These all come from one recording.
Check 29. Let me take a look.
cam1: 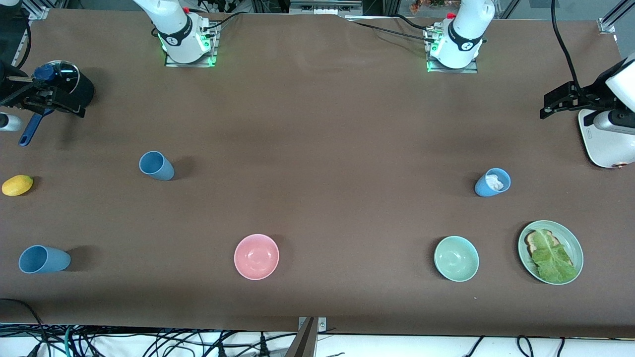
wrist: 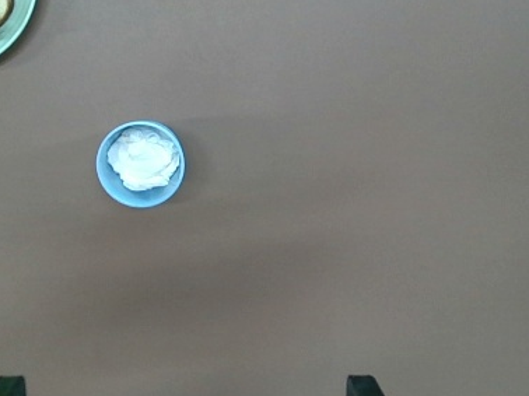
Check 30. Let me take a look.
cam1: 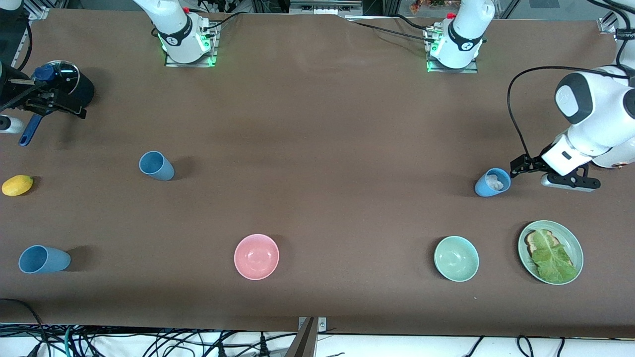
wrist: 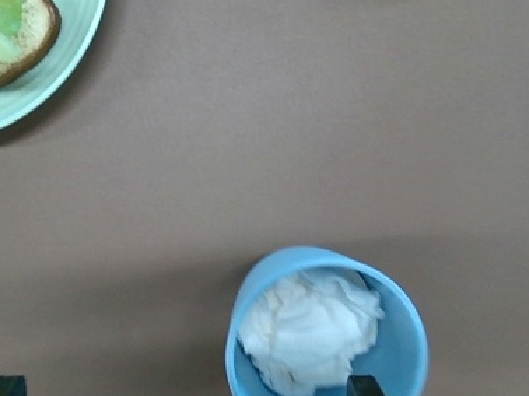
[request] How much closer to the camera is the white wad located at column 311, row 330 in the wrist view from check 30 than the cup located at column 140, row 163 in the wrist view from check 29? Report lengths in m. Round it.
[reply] 0.28 meters
